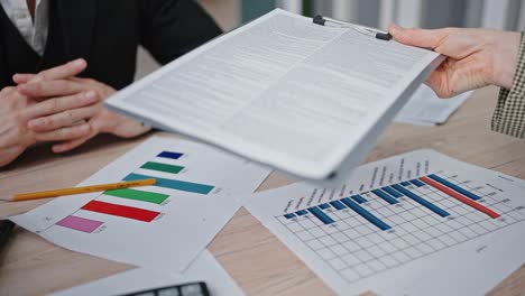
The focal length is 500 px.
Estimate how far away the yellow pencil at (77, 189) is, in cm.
71.5
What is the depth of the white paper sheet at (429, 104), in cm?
103.2
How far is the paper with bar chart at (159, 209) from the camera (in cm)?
66.7
